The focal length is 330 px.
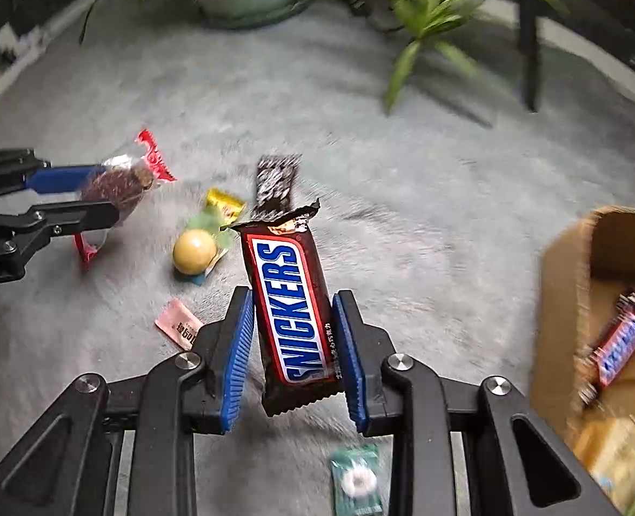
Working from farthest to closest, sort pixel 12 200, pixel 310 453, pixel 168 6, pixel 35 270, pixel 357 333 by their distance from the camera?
pixel 168 6, pixel 12 200, pixel 35 270, pixel 310 453, pixel 357 333

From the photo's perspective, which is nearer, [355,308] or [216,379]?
[216,379]

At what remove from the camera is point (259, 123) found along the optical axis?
243 mm

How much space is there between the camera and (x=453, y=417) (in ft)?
0.242

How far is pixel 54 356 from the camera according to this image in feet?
0.615

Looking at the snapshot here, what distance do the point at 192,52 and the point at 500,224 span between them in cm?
34.2

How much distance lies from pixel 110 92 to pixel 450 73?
36.0 cm

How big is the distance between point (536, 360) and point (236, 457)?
0.176 m

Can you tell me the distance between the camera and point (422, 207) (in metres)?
0.205

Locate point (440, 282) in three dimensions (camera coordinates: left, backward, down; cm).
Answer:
(-7.2, -18.7, 1.6)

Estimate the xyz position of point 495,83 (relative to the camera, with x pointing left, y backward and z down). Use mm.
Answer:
(-165, -240, -149)

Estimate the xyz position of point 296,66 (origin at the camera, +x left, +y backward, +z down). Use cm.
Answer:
(1.7, -26.6, -17.1)

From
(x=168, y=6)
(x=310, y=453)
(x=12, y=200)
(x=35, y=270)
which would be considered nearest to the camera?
(x=310, y=453)

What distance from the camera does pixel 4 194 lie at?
0.144 meters

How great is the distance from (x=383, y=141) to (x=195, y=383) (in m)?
0.204

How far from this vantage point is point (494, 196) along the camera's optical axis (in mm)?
202

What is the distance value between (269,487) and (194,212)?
0.184m

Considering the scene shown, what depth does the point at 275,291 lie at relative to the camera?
0.117 metres

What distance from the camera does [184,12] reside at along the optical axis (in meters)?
0.343

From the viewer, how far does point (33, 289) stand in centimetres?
21.0

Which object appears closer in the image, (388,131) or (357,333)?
(357,333)

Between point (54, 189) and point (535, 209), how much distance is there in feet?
1.064

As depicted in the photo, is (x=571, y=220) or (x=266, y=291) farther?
(x=571, y=220)
